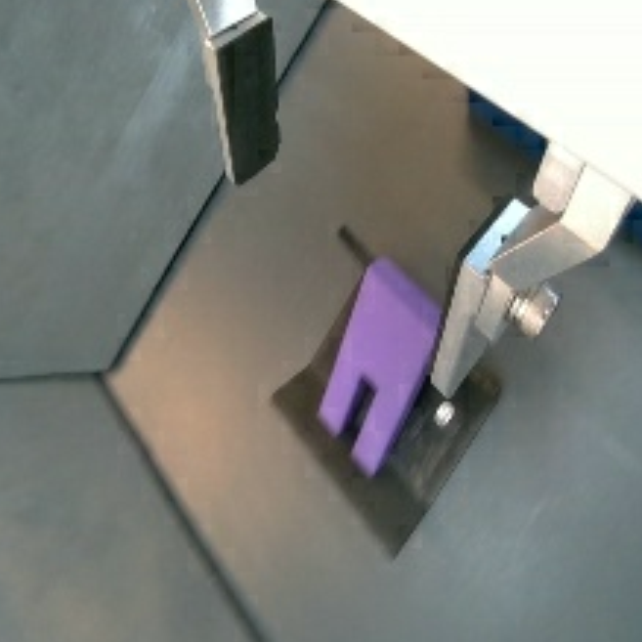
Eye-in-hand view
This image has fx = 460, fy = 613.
Prompt: What's the front-to-back distance from pixel 241,65 to pixel 4,189, relative to the camera? (in cm) Leave out the unit.
Response: 23.6

Prompt: For pixel 71,403 and pixel 312,628, how much farther from the camera is the first? (in cm) Leave out the unit.
Response: 8.1

Prompt: Estimate the distance from the camera to pixel 367,130. (in cm) Leave out the unit.
Response: 37.6

